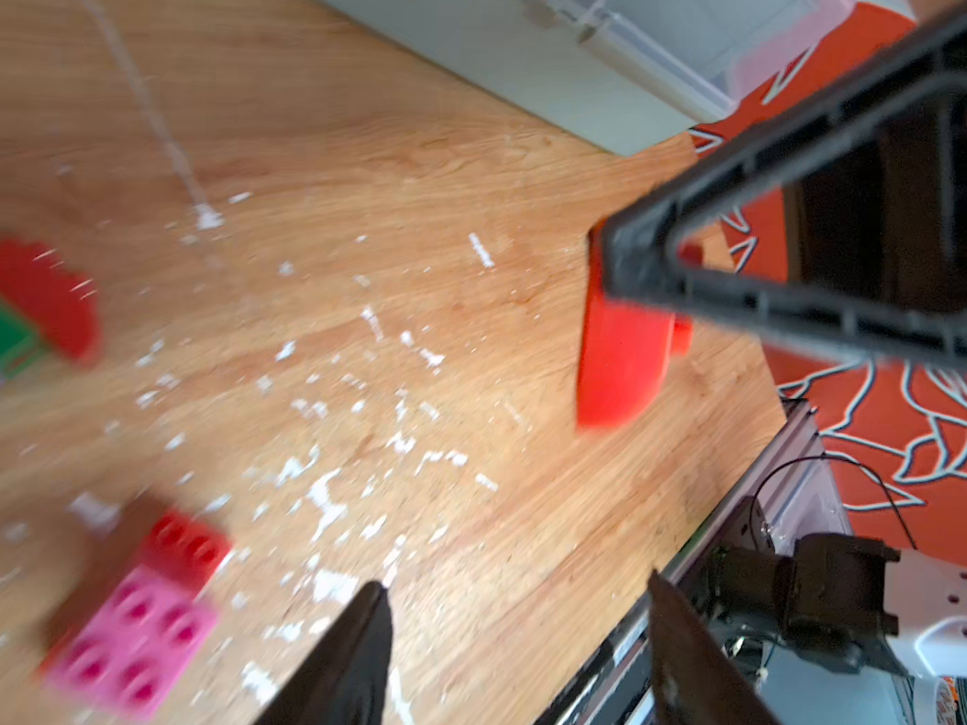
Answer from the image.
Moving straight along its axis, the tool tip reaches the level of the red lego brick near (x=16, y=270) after 10.9cm.
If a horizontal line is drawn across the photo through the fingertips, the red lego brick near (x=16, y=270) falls above it.
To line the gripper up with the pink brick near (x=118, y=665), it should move 15.5cm left and 10.2cm down.
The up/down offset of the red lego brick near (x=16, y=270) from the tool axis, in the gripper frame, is 2.9cm up.
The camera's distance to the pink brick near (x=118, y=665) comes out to 18.3cm.
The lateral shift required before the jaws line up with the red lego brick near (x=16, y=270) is 19.1cm left.
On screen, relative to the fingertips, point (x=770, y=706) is lower.
